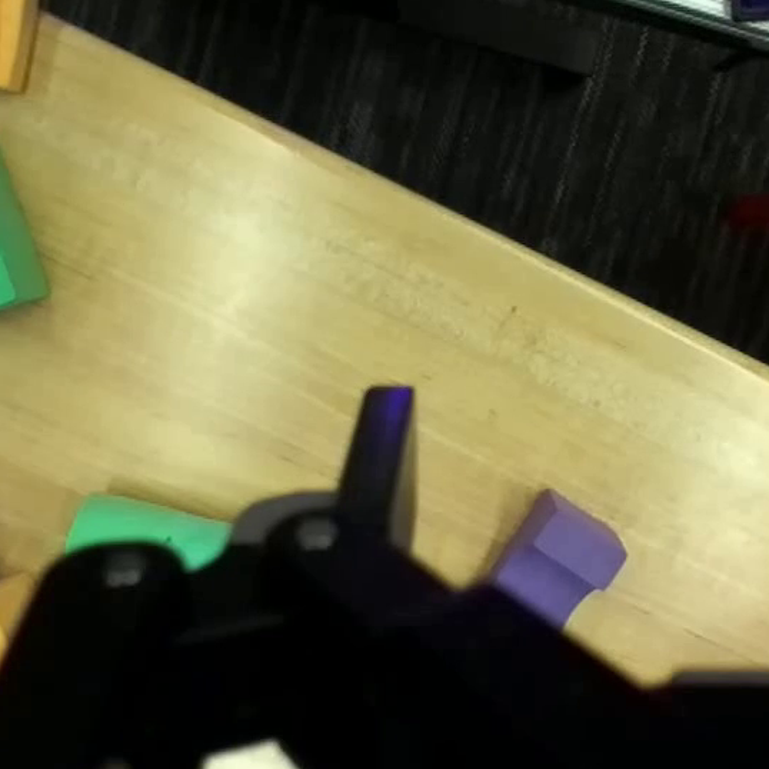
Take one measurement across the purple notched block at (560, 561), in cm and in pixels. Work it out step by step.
Real span ~ 4.4 cm
Endpoints: (516, 532), (603, 590)
Apparent span = sqrt((603 - 516)**2 + (590 - 532)**2) = 105 px
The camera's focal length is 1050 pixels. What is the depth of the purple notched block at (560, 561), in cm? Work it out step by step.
Depth = focal length * real span / apparent span = 1050 * 4.4 / 105 = 44.0 cm
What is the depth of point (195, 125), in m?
0.459
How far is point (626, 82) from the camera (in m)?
1.506
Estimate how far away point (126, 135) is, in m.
0.457
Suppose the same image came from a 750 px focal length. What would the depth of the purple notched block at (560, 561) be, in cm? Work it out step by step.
Depth = focal length * real span / apparent span = 750 * 4.4 / 105 = 31.4 cm
